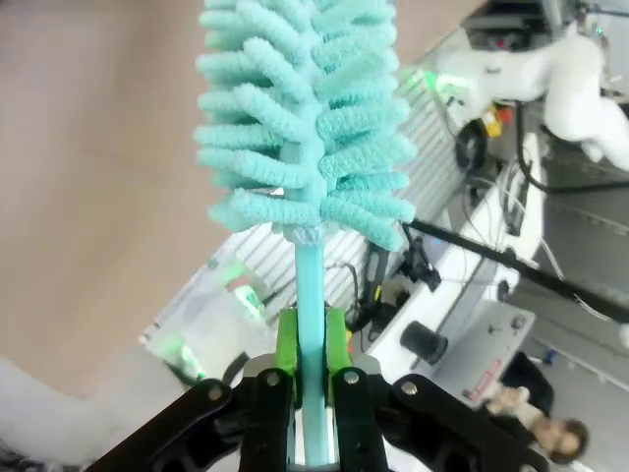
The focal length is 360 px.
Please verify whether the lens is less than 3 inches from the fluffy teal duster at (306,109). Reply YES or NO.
NO
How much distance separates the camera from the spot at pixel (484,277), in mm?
1054 millimetres
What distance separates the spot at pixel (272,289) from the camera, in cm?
69 centimetres
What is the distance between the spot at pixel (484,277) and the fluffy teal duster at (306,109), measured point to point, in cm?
111 centimetres
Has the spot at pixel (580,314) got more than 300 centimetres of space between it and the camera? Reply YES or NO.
NO
